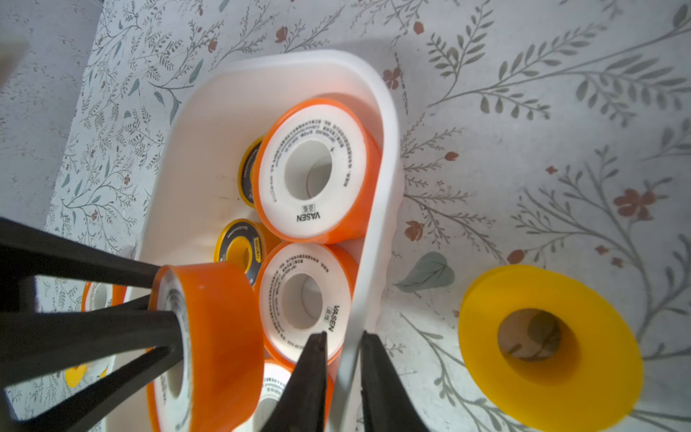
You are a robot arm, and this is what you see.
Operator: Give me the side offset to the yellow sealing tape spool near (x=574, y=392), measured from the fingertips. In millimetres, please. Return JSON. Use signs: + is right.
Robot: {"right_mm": 87}
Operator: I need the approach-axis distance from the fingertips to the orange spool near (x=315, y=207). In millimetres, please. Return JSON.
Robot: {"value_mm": 48}
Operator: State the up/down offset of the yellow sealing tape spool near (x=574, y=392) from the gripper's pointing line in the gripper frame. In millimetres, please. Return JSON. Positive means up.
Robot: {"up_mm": -10}
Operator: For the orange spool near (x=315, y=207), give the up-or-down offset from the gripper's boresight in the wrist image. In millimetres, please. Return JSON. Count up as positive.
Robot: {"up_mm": 34}
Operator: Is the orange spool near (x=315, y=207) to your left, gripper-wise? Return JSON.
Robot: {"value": true}
